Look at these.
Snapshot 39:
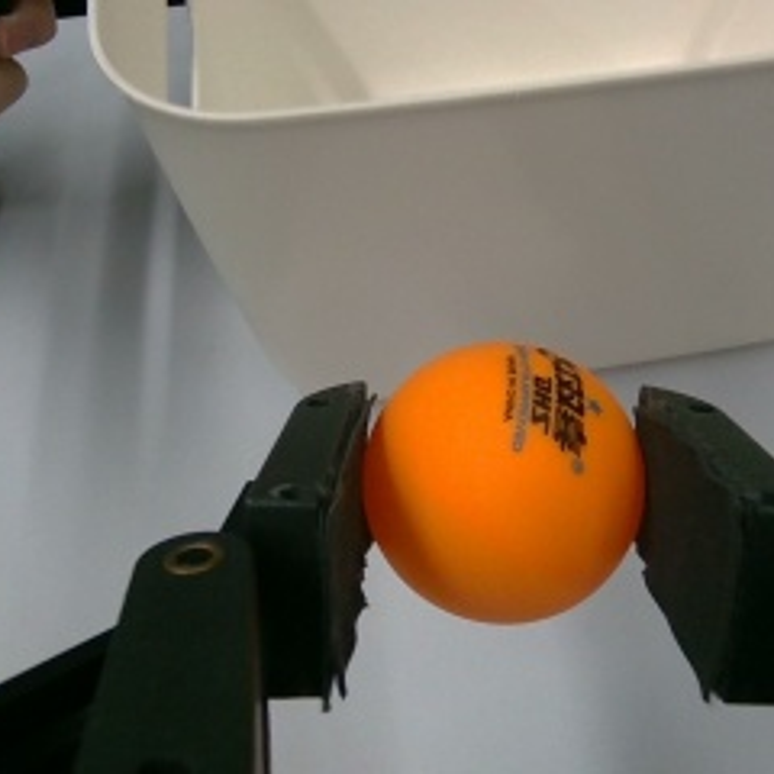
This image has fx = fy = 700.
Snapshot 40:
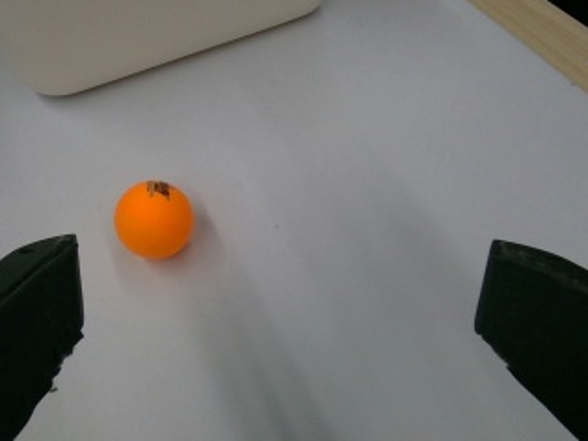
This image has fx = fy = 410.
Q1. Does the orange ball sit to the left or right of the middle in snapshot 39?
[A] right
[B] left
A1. [A] right

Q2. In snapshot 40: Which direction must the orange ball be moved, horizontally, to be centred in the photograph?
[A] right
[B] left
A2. [A] right

